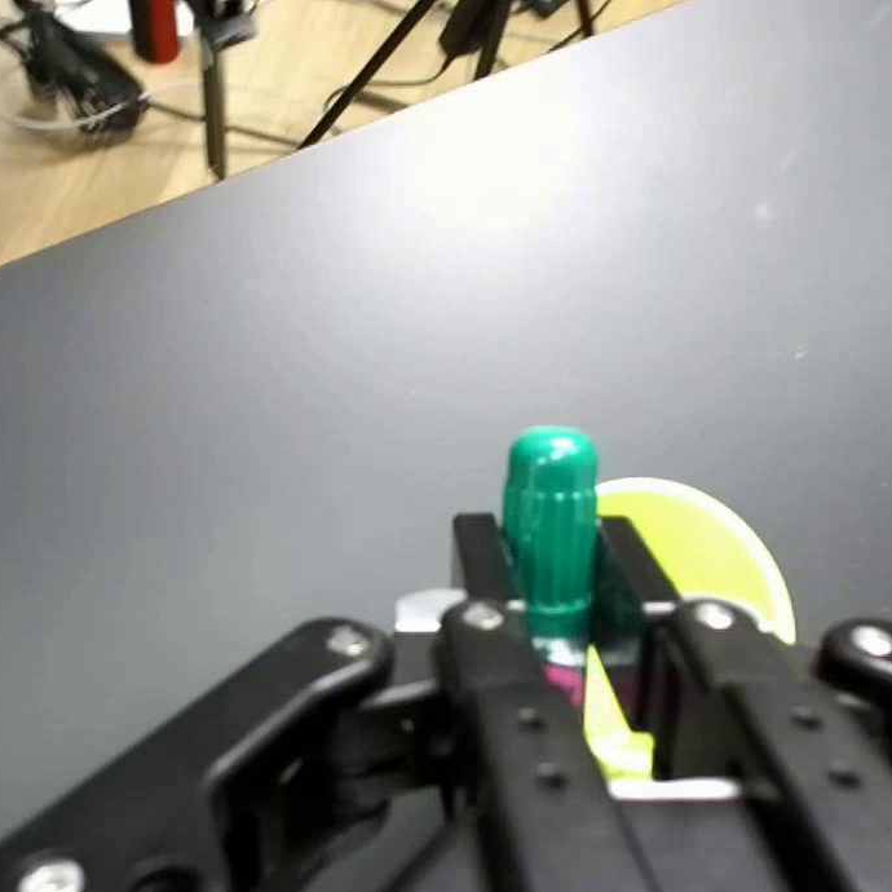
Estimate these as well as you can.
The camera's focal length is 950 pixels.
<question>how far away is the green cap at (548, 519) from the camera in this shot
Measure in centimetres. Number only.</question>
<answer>16.0</answer>
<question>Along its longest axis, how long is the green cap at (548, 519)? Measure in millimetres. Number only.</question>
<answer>36</answer>
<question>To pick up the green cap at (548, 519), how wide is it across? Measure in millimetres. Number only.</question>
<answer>16</answer>
